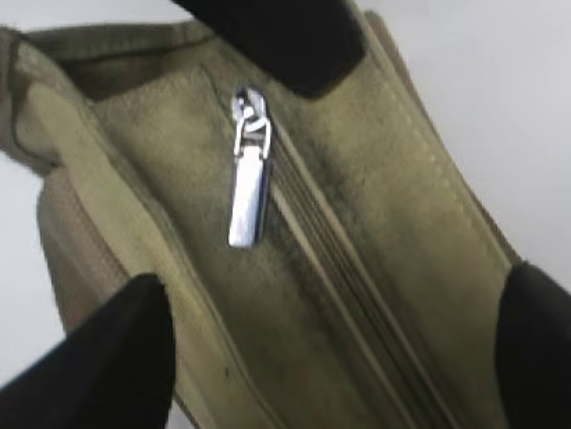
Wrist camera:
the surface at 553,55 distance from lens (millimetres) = 361
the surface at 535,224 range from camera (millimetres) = 345
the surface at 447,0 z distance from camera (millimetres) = 371
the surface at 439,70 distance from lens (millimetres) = 365
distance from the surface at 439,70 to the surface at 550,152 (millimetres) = 74
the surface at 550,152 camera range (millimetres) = 351
